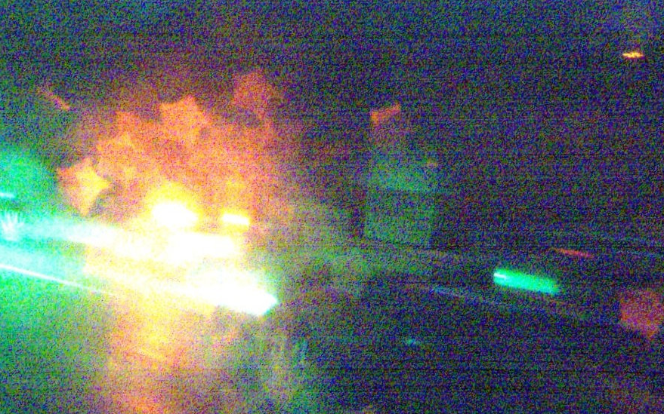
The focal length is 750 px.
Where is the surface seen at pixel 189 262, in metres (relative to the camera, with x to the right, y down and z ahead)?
(-1.99, 0.75, 10.47)

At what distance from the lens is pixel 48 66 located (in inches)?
1164

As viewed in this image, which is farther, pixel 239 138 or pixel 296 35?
pixel 239 138

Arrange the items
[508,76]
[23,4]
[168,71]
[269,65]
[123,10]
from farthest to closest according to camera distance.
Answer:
[123,10] → [168,71] → [23,4] → [269,65] → [508,76]

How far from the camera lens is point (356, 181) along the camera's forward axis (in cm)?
2605

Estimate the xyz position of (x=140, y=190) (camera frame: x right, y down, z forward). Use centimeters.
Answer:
(-282, -23, 1103)

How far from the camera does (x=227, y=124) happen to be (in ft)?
83.7

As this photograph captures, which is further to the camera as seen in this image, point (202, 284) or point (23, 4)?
point (23, 4)

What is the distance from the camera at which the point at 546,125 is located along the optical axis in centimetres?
2133

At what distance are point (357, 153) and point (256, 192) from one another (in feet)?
17.4

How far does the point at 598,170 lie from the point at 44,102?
70.5 ft

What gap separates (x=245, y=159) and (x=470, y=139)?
32.8ft

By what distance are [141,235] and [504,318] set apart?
7.67 m

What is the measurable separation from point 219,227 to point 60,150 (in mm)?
21597

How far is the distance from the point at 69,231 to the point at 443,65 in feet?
63.3

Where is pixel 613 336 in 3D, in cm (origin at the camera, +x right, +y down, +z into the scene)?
(144, 64, 381)

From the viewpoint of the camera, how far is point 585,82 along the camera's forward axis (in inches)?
832

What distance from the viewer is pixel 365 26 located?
69.6ft

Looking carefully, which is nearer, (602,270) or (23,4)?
(602,270)

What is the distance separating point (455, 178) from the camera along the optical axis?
20064 millimetres

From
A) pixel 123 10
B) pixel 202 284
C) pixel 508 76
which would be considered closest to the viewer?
pixel 202 284

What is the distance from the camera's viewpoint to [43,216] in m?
11.9

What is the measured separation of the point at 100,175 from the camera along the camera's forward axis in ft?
87.7
